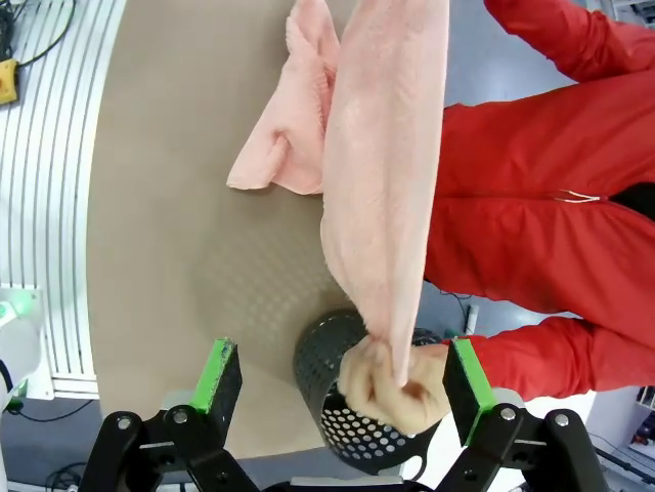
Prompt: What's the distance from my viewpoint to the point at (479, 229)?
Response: 23.1in

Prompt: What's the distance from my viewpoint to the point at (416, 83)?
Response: 10.2in

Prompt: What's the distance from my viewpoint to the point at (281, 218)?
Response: 24.2in

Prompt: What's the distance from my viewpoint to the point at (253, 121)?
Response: 22.5in

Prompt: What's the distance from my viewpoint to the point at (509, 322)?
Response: 91.6in

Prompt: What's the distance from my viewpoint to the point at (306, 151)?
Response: 21.8in

